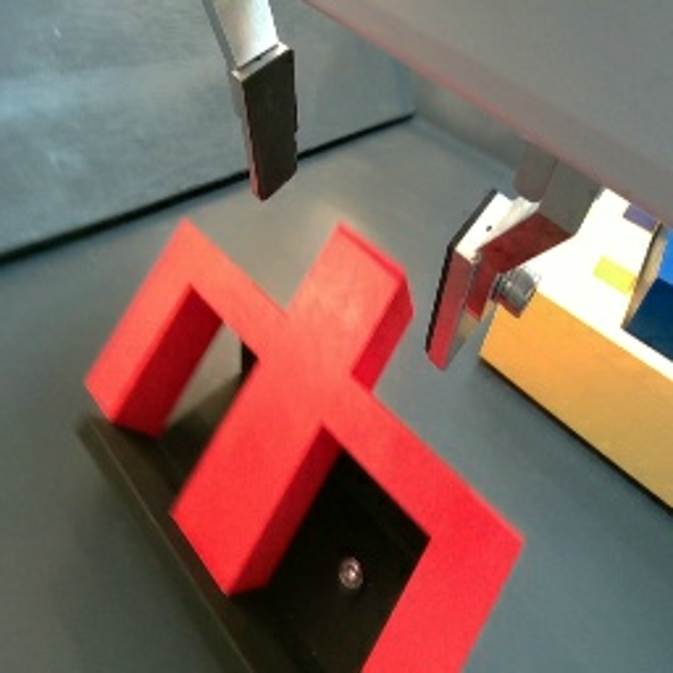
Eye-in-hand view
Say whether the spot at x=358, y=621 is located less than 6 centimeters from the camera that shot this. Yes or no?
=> no
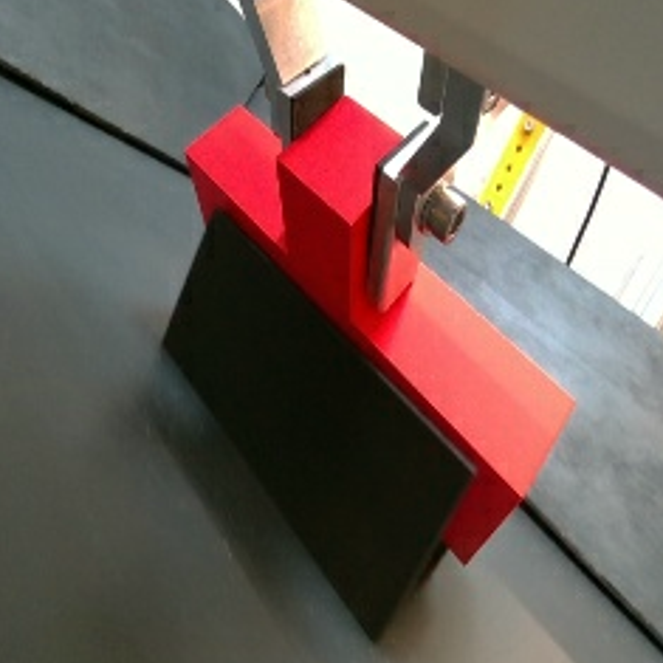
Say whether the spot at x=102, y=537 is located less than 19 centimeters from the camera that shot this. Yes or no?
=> yes
